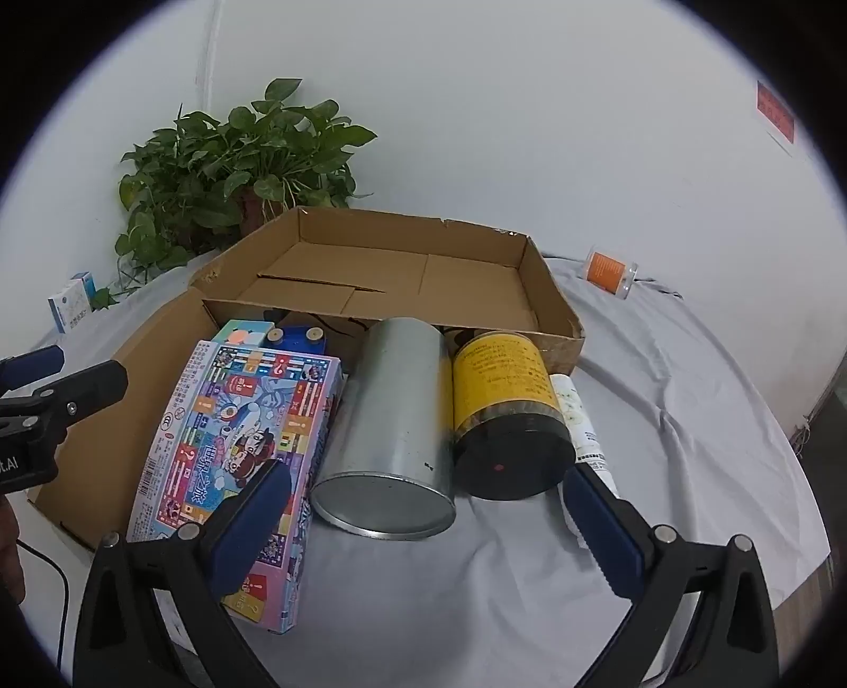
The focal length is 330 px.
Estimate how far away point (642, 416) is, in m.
0.29
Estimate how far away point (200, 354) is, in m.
0.19
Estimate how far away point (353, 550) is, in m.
0.16
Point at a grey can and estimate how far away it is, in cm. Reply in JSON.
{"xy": [384, 483], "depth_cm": 14.4}
